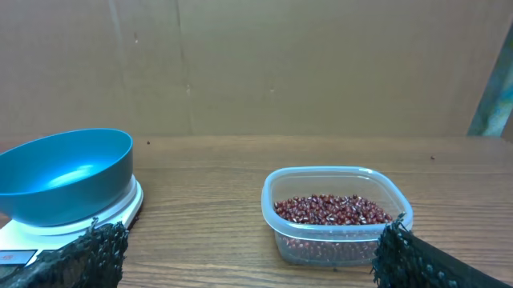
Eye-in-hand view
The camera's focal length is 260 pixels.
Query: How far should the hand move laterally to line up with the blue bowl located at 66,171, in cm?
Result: left 28.8 centimetres
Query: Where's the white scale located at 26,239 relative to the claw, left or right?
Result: left
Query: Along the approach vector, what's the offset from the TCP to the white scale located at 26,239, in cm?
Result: about 15.9 centimetres
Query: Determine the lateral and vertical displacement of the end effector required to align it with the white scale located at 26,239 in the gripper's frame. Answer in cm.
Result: left 27.4 centimetres, down 16.3 centimetres
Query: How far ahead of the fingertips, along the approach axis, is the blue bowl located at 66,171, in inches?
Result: about 10.5 inches
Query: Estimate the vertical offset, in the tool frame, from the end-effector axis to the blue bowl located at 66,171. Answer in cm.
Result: down 13.3 centimetres
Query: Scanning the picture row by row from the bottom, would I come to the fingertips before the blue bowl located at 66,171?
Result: yes
